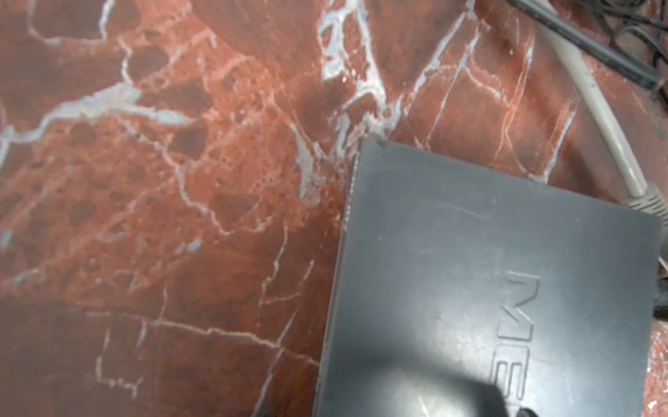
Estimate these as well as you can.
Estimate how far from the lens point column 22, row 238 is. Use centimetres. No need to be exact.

Around 10 cm.

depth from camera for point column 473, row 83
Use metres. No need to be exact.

Estimated at 0.12 m.

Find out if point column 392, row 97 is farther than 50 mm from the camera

yes

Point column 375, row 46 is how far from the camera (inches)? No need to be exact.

4 in or so.

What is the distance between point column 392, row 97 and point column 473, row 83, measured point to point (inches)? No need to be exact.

The distance is about 1 in.

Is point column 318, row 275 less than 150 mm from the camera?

yes

